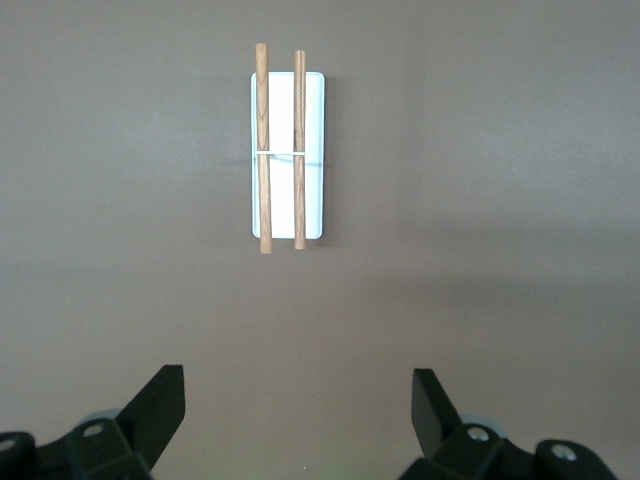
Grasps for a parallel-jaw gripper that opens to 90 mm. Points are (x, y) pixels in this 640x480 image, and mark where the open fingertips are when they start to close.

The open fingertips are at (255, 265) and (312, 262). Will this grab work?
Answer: No

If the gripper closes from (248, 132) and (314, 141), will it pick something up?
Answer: Yes

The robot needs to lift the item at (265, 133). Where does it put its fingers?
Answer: [[252, 154], [313, 155]]

